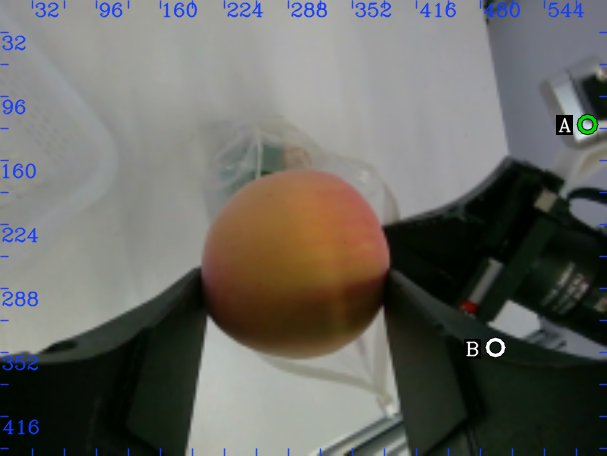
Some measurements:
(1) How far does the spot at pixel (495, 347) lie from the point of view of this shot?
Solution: 74 millimetres
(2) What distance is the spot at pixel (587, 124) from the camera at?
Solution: 185 millimetres
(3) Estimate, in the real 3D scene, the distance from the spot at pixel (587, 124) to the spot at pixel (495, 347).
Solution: 170 millimetres
